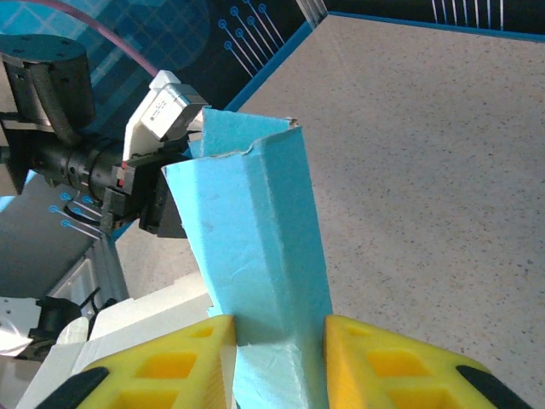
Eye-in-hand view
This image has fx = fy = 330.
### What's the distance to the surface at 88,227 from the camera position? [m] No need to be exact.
0.78 metres from the camera.

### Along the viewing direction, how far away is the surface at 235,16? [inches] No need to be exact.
I'd estimate 28 inches.

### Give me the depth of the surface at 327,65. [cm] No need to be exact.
The depth is 65 centimetres.

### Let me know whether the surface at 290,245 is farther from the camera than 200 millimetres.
nope

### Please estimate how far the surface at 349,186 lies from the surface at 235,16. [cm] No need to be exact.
About 48 centimetres, straight-line.

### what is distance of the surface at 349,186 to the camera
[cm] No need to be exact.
Maybe 47 centimetres.

